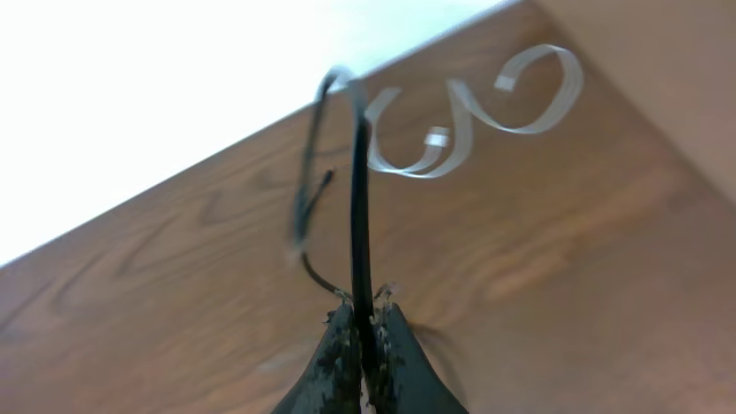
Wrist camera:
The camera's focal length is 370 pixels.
Depth to the spot at pixel x=581, y=36, please.
[A] 0.484m
[B] 0.256m
A
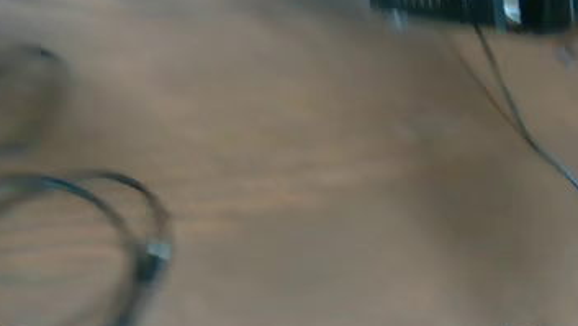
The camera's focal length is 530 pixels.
Depth to the spot at pixel x=256, y=238, please.
[A] 0.657m
[B] 0.439m
[C] 0.293m
B
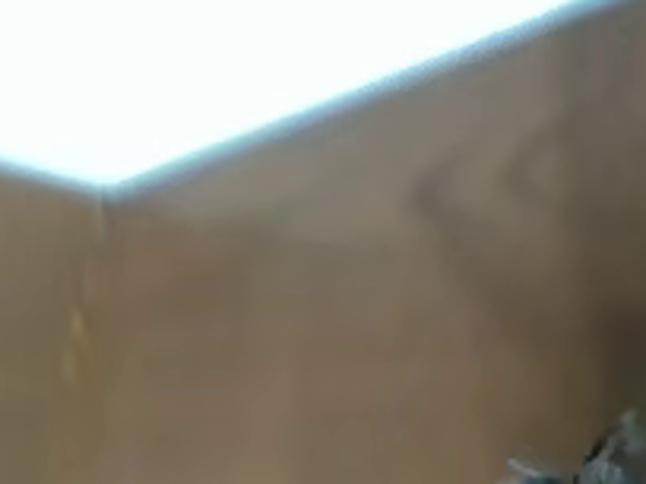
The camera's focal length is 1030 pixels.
Depth to the spot at pixel x=30, y=20, please.
[A] 0.481m
[B] 1.142m
[C] 0.742m
[D] 0.313m
C
